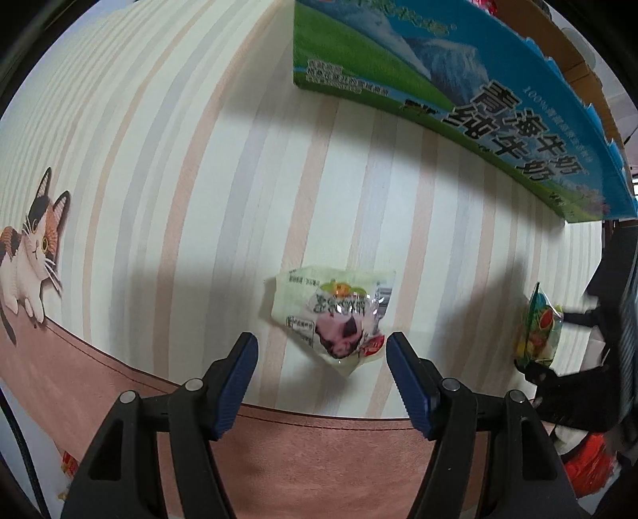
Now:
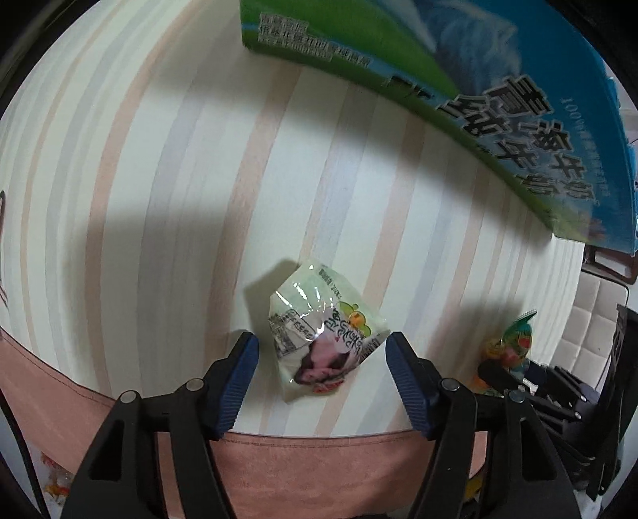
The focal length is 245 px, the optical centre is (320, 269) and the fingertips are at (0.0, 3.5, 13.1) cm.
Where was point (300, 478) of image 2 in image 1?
[349, 472]
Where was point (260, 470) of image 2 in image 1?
[310, 461]
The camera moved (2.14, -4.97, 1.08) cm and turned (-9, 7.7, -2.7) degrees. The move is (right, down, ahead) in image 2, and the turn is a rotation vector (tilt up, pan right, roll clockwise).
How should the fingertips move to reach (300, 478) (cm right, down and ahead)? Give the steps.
In image 1: (349, 472)
Lens distortion: too large to triangulate
Depth by eye ≈ 14.2 cm
Right of the camera ≈ -1.6 cm
Down from the camera ≈ 16.6 cm
From the fingertips = (right, down, depth) - fingertips = (-1.6, 16.6, 14.2) - (0.0, 3.5, 13.1) = (-1.6, 13.1, 1.1) cm
Between the fingers? no
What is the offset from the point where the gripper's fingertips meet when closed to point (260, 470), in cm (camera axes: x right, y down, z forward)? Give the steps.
In image 1: (310, 461)
Lens distortion: too large to triangulate
Depth by eye ≈ 13.4 cm
Right of the camera ≈ -4.4 cm
Down from the camera ≈ 15.1 cm
From the fingertips = (right, down, depth) - fingertips = (-4.4, 15.1, 13.4) - (0.0, 3.5, 13.1) = (-4.4, 11.6, 0.3) cm
Between the fingers? no
